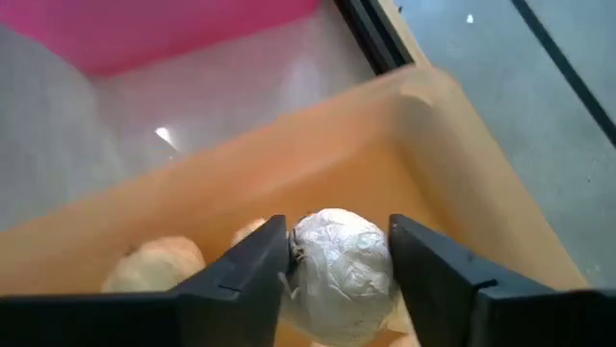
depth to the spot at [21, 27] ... 13.9 cm
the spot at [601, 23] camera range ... 122.3 cm
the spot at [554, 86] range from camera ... 113.1 cm
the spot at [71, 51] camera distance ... 16.3 cm
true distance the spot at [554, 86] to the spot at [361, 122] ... 131.7 cm
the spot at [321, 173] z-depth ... 19.1 cm
